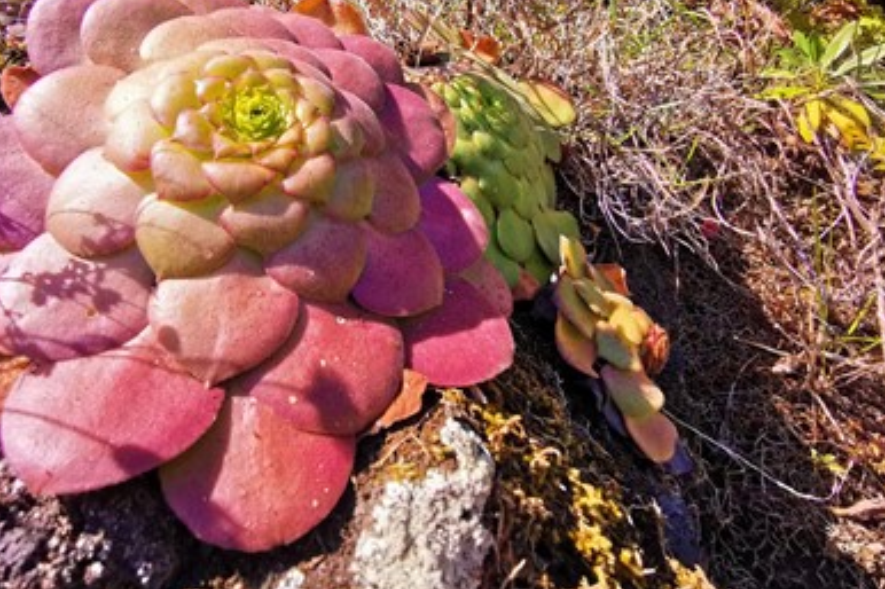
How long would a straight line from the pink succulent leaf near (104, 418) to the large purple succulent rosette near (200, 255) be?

Around 6.1 cm.

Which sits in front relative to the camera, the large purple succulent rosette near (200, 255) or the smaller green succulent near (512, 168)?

The large purple succulent rosette is nearer.

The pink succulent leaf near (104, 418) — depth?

That's 31.1 cm.

